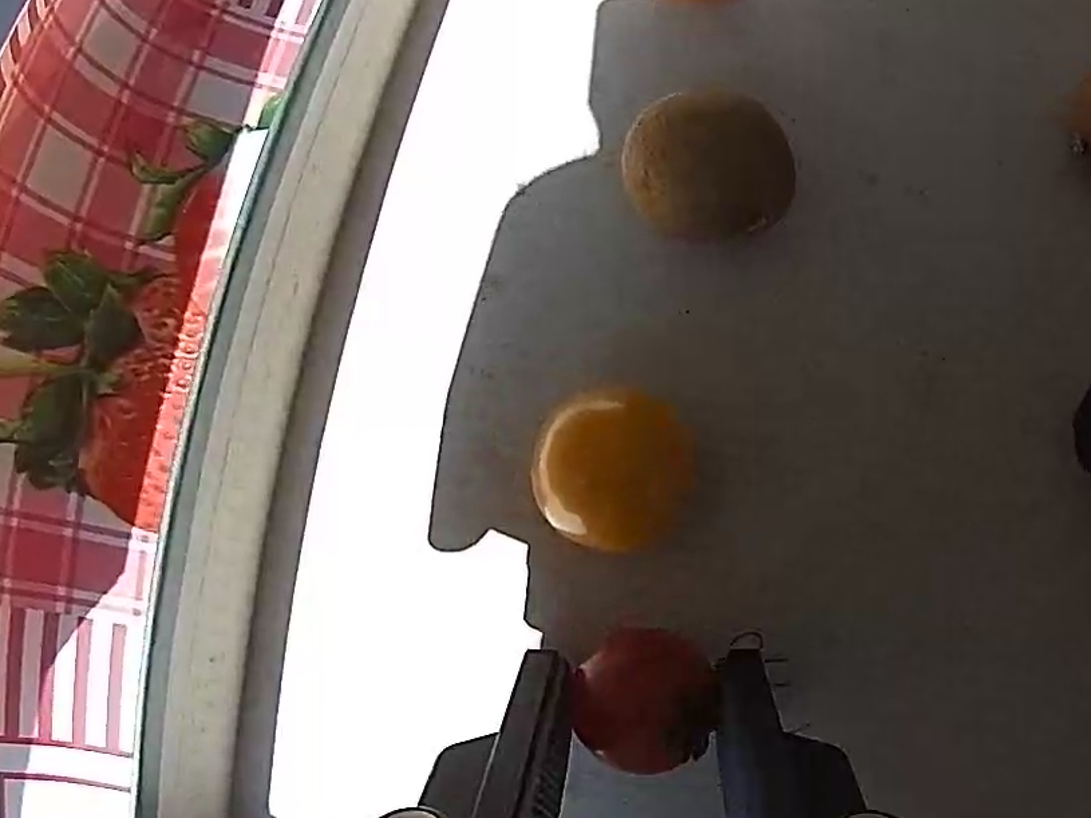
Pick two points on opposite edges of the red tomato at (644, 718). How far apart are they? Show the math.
Physical size: about 2.1 cm
Edges: (644, 628), (644, 773)
Apparent size = 773 - 628 = 145 px
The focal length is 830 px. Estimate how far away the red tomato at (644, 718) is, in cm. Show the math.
Distance from the camera = focal length * physical size / apparent size = 830 * 2.1 / 145 = 12.0 cm
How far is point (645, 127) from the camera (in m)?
0.123
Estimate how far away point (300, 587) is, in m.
0.130
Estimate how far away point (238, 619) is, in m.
0.122
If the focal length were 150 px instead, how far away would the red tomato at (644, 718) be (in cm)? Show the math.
Distance from the camera = focal length * physical size / apparent size = 150 * 2.1 / 145 = 2.2 cm
